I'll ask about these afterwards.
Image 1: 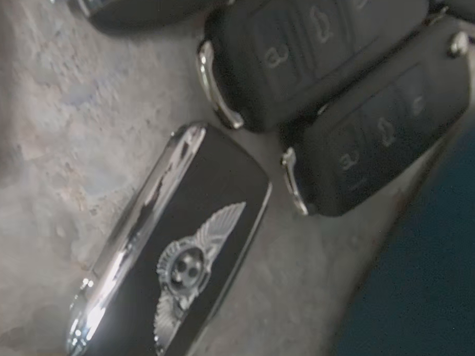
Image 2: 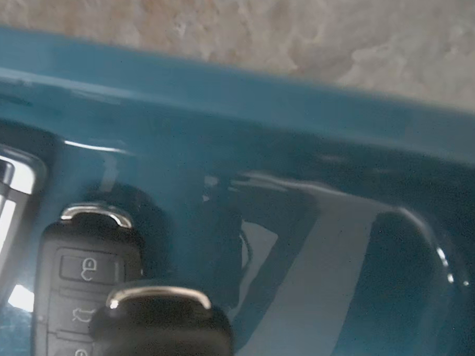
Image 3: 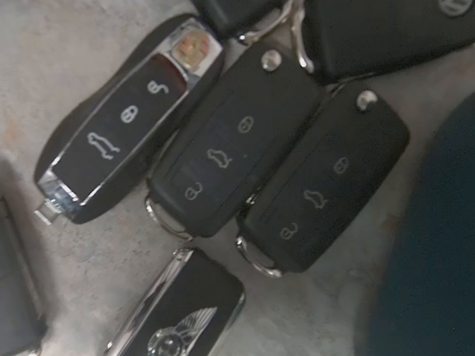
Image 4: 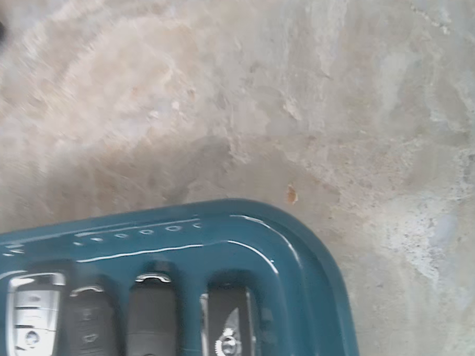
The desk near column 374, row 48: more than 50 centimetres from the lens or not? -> no
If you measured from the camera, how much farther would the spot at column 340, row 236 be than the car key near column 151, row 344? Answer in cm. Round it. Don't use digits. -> three centimetres
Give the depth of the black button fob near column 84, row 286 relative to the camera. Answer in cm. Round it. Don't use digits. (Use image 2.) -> ten centimetres
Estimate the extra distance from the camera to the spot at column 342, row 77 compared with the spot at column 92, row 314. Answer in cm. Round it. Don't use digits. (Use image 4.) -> five centimetres
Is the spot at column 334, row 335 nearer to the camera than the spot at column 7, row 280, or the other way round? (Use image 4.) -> the spot at column 334, row 335
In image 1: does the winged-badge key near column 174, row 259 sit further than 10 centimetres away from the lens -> no
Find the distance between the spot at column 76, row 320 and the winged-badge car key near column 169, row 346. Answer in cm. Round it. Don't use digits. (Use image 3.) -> four centimetres
